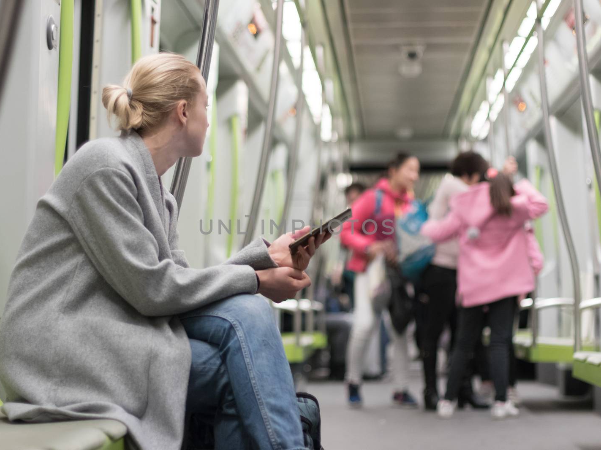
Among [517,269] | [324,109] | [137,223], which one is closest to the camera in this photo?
[137,223]

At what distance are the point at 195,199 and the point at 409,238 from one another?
1.35 meters

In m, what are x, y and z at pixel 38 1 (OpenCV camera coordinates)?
(-0.76, -0.65, 2.09)

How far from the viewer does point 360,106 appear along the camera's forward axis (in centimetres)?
869

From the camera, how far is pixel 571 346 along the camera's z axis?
436cm

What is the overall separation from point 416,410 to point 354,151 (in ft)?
20.2

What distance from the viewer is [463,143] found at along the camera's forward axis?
9.54 metres

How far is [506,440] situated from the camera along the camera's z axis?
323 centimetres

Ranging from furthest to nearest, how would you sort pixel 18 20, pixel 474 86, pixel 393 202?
pixel 474 86 > pixel 393 202 > pixel 18 20

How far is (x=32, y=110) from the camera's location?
2057 mm

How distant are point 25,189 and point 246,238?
90 centimetres

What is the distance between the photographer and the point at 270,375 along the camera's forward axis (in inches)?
61.4

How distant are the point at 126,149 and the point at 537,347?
3.36 metres

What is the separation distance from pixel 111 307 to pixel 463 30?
17.2ft

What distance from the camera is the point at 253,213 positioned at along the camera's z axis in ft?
9.04

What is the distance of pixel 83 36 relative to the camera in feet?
9.29

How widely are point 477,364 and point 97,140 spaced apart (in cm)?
438

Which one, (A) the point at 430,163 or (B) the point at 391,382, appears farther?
(A) the point at 430,163

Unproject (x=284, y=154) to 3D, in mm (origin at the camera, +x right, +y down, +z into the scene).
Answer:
(-152, -685, 7030)

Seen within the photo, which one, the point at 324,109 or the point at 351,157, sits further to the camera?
the point at 351,157

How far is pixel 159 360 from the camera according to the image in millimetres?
1503

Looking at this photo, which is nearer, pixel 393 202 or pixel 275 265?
pixel 275 265

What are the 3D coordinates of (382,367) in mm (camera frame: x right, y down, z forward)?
(792, 1391, 7037)
